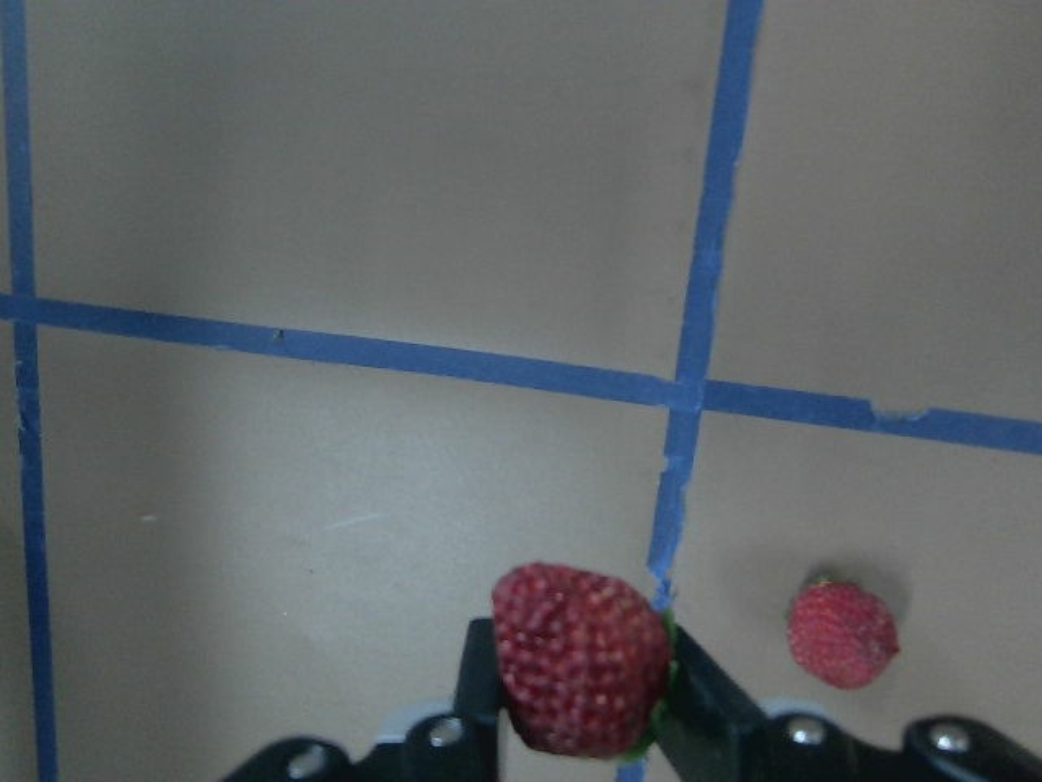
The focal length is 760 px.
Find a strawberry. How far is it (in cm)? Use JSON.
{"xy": [583, 650], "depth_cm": 13.1}
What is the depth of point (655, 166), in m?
0.225
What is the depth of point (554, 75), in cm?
22.5
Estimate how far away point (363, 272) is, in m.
0.247
